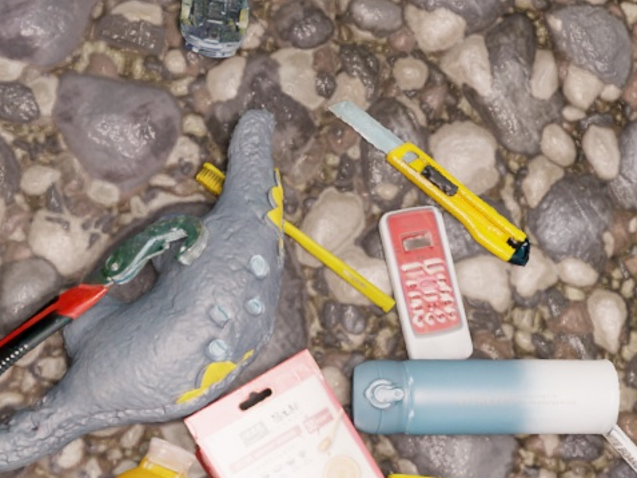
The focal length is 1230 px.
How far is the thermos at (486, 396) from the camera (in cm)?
100.5
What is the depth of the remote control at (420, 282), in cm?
103.4
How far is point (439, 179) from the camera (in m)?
1.041
